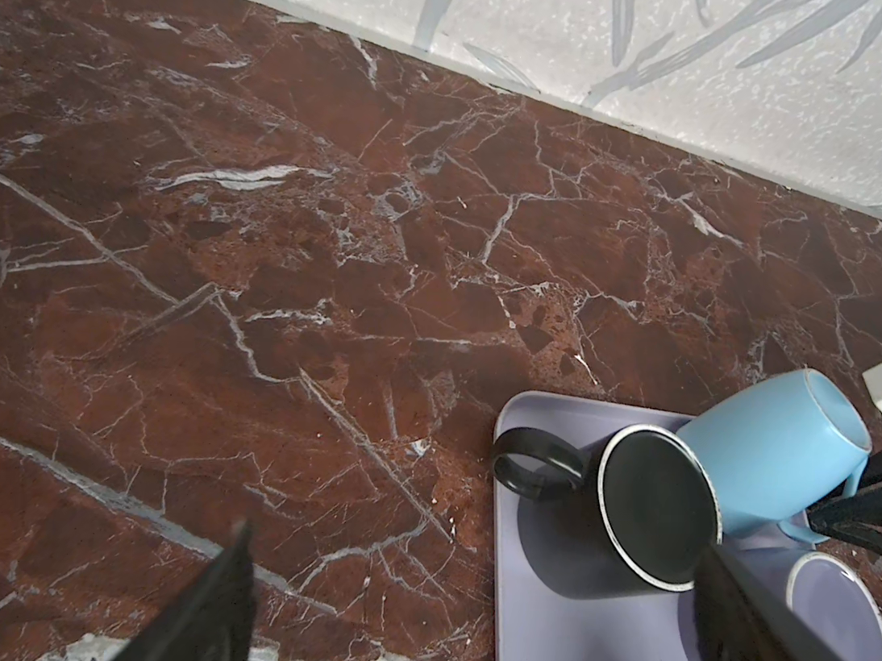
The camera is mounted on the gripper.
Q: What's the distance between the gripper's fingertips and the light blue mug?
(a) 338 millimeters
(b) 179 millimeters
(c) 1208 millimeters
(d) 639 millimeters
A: (a) 338 millimeters
